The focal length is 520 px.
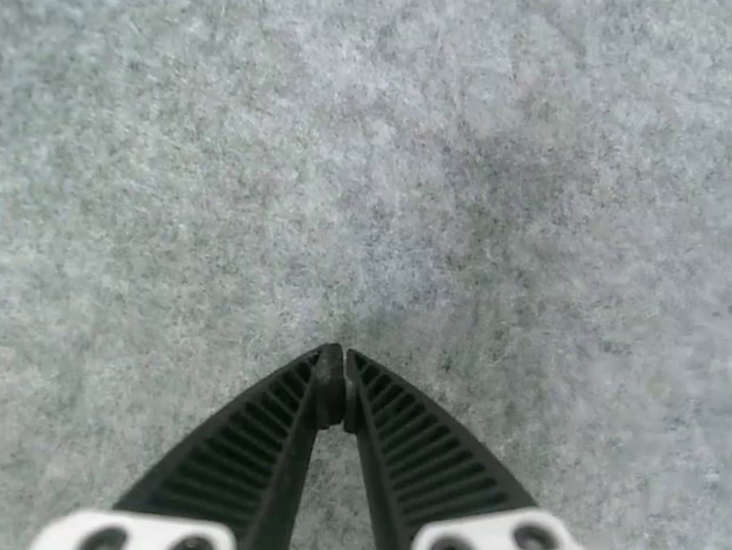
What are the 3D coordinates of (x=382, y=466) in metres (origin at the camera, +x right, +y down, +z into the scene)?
(0.003, 0.033, 0.090)

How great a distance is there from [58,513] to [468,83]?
16.8 centimetres

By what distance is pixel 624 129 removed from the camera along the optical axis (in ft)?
0.605

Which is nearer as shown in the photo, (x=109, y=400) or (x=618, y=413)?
(x=109, y=400)

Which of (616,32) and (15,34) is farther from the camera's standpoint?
(616,32)

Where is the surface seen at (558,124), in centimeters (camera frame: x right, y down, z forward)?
(6.6, -5.1, 17.8)

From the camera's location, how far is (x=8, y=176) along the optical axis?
5.37 inches

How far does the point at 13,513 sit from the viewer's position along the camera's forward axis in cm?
12.6

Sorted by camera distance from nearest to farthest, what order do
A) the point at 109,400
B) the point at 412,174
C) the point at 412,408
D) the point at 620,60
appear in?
the point at 412,408
the point at 109,400
the point at 412,174
the point at 620,60

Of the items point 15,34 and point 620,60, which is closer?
point 15,34

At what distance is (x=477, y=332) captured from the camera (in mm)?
161

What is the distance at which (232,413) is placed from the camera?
9.9 cm

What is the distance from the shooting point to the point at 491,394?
0.520 ft

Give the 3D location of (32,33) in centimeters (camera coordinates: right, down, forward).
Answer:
(-9.0, -6.5, 14.2)

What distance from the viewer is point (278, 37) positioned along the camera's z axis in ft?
0.522

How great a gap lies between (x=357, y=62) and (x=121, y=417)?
12.2 cm

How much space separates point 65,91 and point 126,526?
120 mm

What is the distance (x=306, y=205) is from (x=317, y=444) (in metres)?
0.067

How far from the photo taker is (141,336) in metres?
0.138

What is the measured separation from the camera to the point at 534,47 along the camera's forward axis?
18.0 cm

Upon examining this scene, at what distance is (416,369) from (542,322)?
0.045 meters

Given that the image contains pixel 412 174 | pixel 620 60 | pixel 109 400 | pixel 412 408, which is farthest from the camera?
pixel 620 60

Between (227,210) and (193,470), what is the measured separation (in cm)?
8.1
